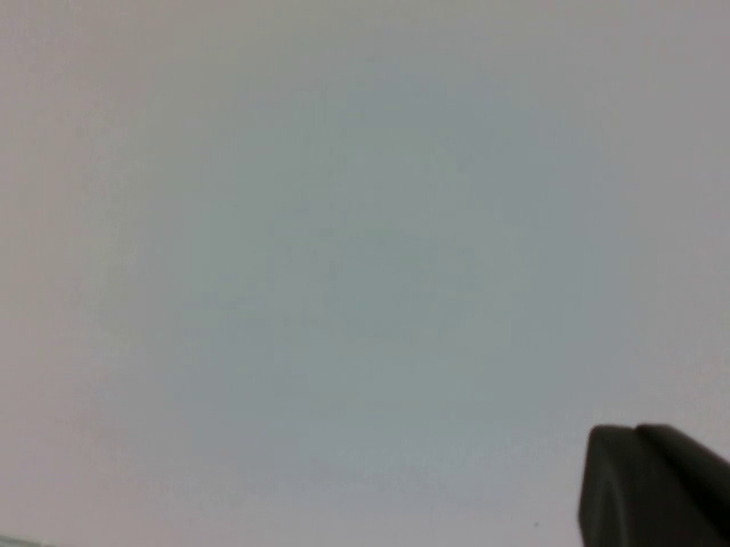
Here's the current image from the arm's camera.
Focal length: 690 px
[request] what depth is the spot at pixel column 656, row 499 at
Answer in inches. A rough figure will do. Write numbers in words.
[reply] Four inches
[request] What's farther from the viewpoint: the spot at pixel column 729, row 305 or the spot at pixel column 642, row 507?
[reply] The spot at pixel column 729, row 305
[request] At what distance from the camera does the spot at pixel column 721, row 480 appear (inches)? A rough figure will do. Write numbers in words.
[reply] Four inches
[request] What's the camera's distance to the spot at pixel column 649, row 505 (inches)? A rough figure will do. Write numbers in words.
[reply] Three inches
